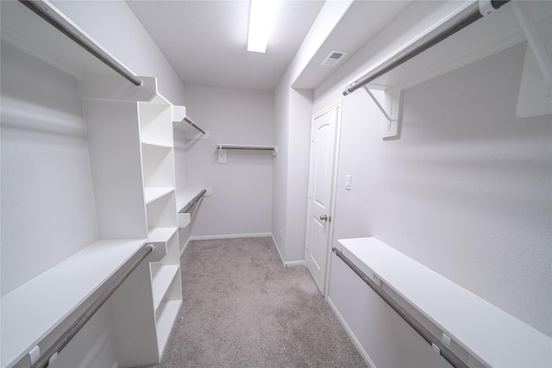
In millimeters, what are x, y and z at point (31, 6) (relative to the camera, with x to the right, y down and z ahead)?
(-687, -499, 521)

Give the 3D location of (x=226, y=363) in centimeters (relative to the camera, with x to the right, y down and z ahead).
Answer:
(-38, 137, 142)

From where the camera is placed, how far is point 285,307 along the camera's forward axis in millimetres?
1950

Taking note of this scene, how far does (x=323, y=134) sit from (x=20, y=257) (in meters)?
2.25

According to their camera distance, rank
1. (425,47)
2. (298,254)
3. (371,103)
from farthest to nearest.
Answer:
1. (298,254)
2. (371,103)
3. (425,47)

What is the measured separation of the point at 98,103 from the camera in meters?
1.10

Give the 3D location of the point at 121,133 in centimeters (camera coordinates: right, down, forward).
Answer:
(-96, -31, 115)

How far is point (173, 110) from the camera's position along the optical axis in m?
1.84

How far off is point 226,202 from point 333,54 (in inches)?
111

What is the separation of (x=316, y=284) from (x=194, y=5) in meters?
3.05

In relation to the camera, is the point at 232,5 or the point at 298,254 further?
the point at 298,254

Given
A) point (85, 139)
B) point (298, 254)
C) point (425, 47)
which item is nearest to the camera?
point (425, 47)

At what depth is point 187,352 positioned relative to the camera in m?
1.49

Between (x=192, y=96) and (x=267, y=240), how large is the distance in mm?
2892

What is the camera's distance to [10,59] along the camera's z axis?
0.74 m

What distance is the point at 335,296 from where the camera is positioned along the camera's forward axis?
187cm

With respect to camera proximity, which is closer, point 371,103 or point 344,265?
point 371,103

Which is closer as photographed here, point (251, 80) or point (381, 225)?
point (381, 225)

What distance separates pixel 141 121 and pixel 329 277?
2352 mm

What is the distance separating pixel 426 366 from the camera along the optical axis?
94cm

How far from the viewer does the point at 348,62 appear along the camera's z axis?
1624 millimetres

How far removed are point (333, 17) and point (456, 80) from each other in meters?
0.91

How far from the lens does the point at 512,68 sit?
0.65m
